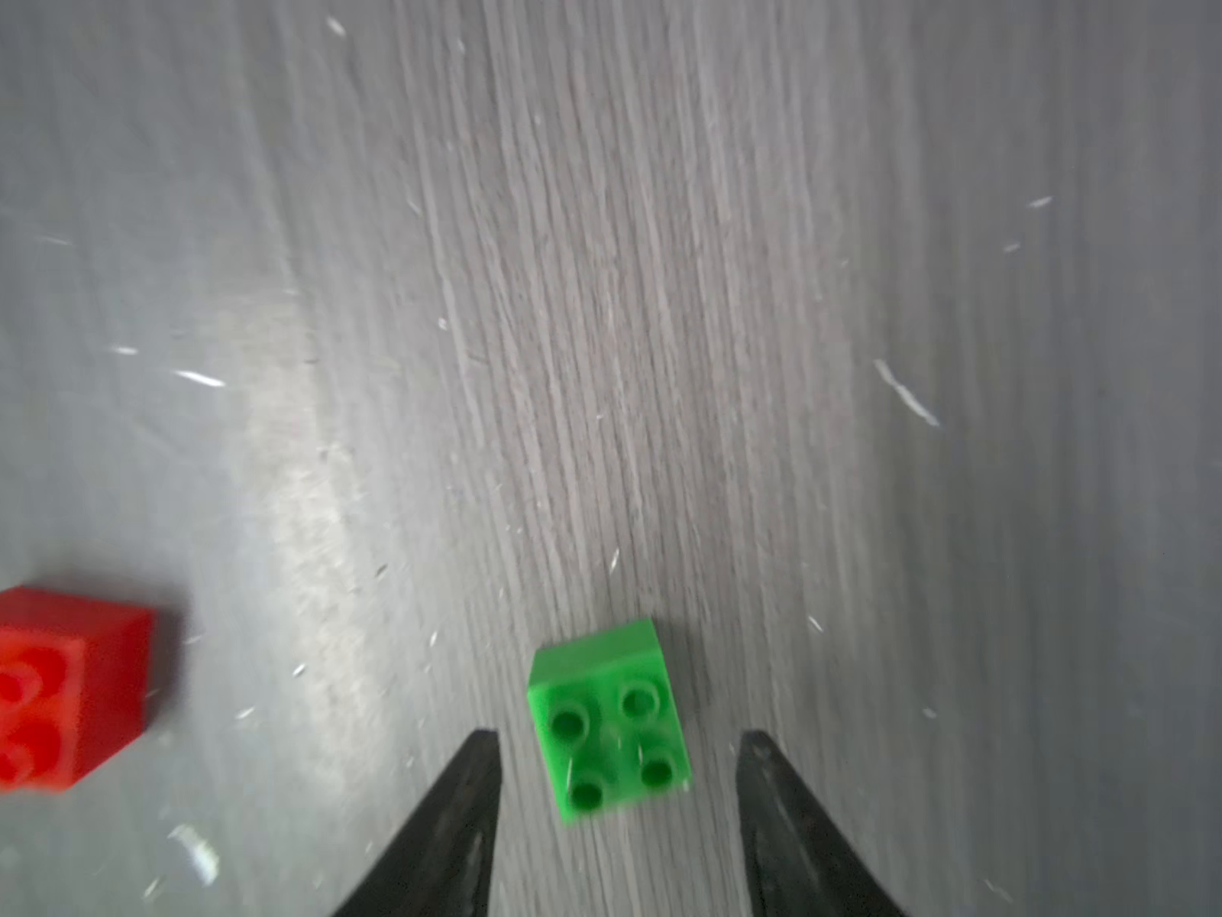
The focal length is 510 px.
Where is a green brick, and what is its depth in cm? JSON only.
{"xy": [599, 692], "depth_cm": 11.3}
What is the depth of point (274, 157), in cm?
11.6
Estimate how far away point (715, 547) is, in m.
0.132
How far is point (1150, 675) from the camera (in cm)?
14.6
